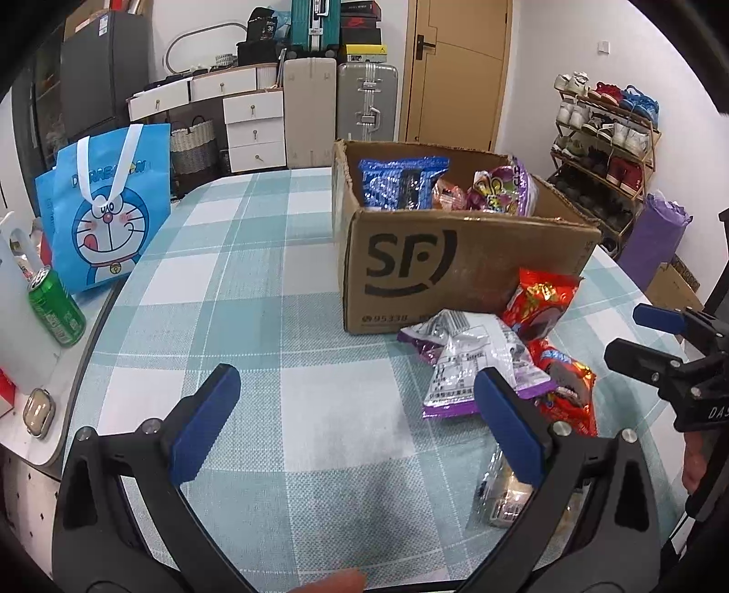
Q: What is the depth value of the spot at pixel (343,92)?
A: 1.359 m
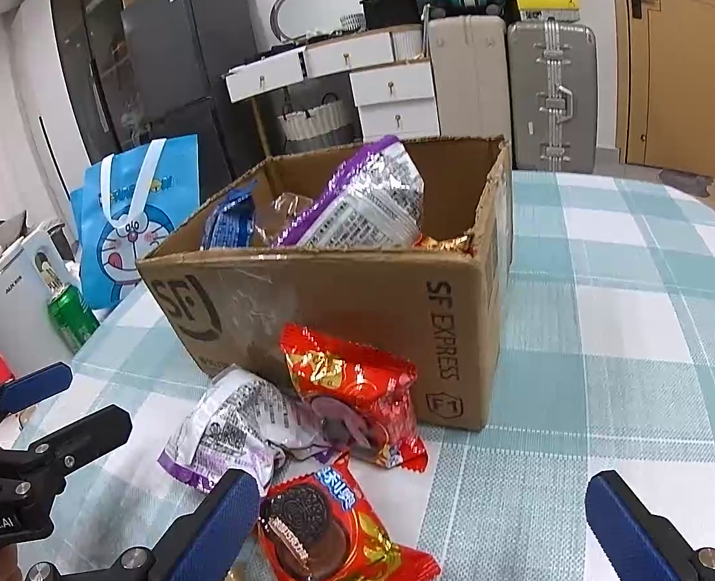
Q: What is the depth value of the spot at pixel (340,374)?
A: 0.161 m
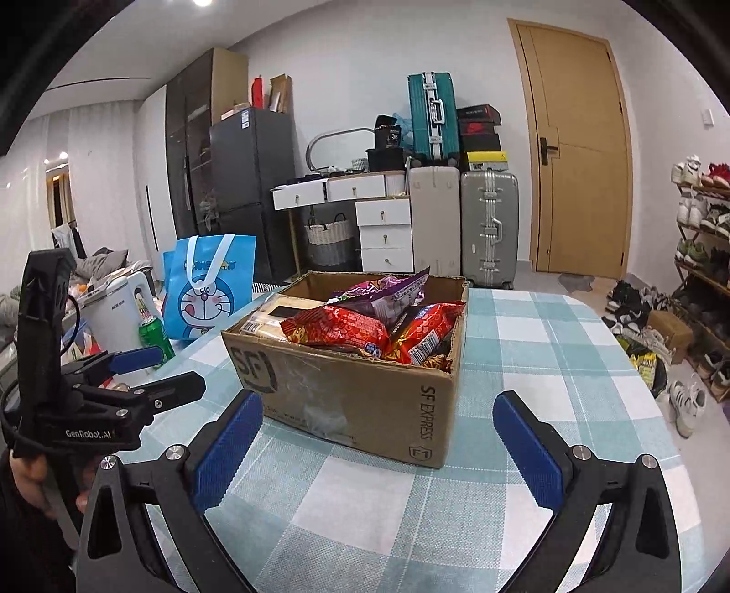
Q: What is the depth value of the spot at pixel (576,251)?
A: 1.871 m
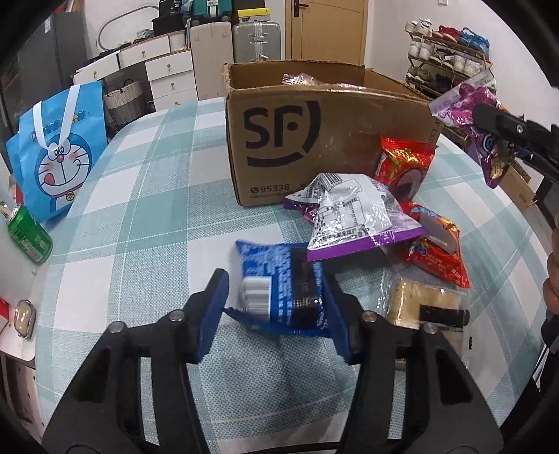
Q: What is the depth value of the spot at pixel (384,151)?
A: 0.160 m
